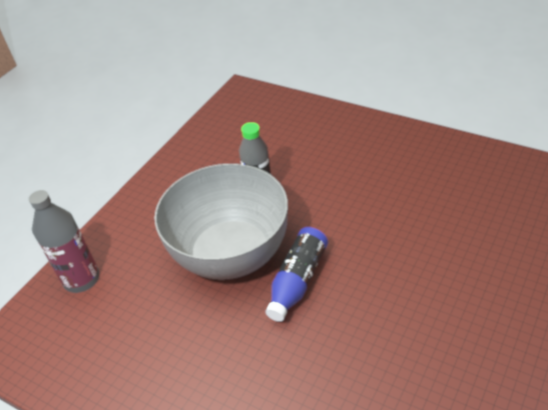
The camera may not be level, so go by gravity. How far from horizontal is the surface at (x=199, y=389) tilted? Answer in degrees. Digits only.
0

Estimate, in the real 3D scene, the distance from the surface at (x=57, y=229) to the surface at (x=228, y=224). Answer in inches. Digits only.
12.2

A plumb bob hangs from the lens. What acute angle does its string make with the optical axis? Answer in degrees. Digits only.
45

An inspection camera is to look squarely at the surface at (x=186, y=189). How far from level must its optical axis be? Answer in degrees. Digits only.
7

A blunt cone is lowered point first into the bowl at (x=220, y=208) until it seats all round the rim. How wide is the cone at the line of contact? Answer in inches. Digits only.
8.6

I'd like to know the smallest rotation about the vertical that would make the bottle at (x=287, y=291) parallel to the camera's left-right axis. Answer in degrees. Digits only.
67

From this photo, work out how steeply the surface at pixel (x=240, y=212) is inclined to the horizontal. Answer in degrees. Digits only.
47

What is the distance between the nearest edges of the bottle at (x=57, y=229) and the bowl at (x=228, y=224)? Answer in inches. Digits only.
4.9

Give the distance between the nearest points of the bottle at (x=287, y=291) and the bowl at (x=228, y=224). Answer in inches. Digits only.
0.7

